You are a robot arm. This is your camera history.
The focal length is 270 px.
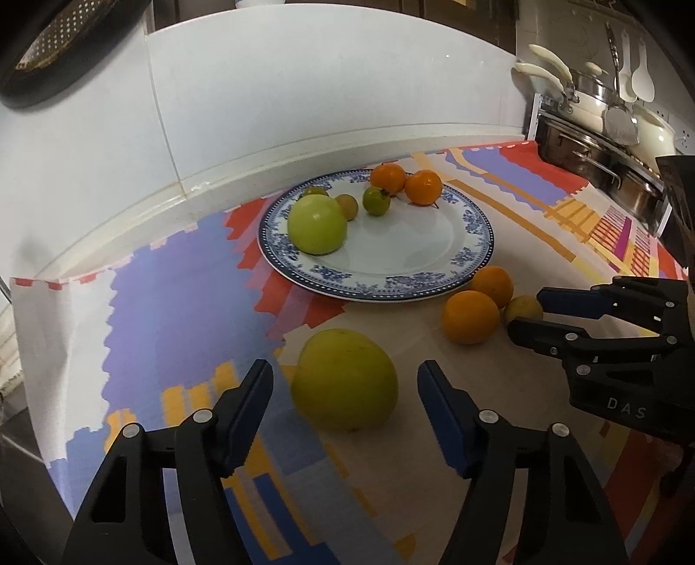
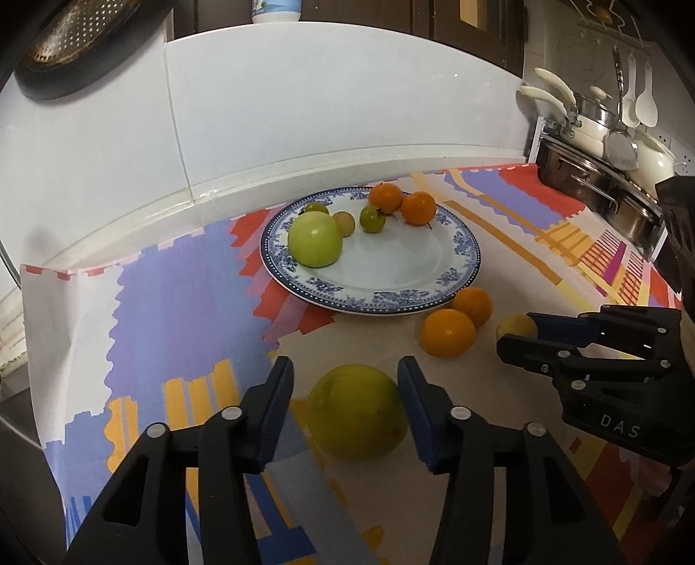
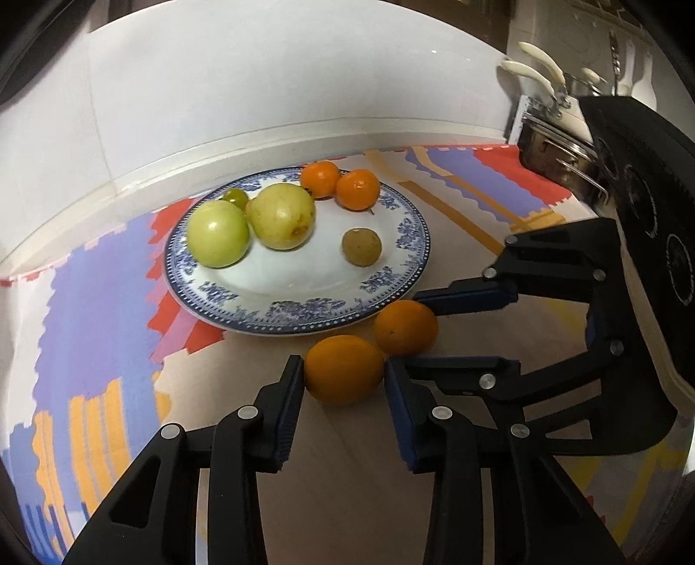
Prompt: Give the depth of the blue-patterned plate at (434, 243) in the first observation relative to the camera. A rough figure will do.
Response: Around 222 mm

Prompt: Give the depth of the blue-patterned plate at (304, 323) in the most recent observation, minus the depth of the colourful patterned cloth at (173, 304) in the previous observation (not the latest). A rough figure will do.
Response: -66 mm

